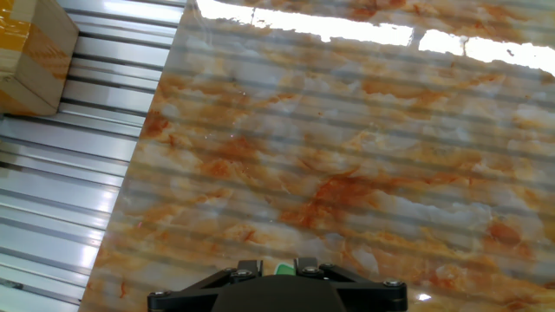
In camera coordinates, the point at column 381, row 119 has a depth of 0.57 m.
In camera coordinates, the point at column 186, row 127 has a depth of 0.59 m.
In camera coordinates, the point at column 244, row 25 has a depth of 0.64 m.
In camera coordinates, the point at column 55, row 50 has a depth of 0.60 m.
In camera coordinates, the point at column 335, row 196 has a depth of 0.54 m.
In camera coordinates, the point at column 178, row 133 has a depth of 0.59 m.
